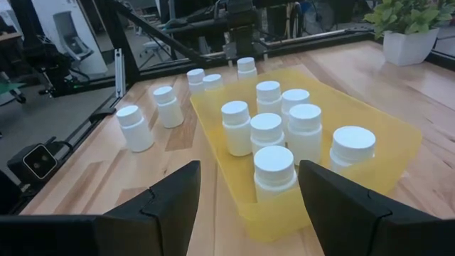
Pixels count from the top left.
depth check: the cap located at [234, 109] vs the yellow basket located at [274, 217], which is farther cap
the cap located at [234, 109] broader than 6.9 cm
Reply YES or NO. NO
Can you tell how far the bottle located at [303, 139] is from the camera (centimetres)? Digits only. 26.6
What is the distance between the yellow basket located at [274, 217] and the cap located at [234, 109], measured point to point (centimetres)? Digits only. 14.8
